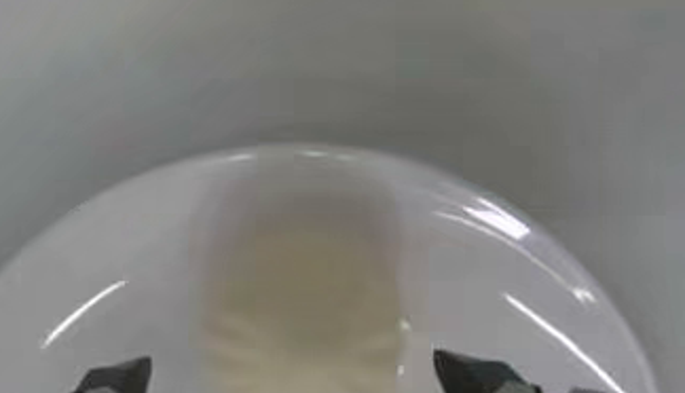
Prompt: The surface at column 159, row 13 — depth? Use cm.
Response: about 27.5 centimetres

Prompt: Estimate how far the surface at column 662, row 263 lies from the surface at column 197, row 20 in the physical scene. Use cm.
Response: about 22.4 centimetres

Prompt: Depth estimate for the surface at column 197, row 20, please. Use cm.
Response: about 27.8 centimetres

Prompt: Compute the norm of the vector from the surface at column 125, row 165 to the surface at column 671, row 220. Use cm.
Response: about 23.4 centimetres

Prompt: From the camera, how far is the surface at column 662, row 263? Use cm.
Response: about 31.7 centimetres

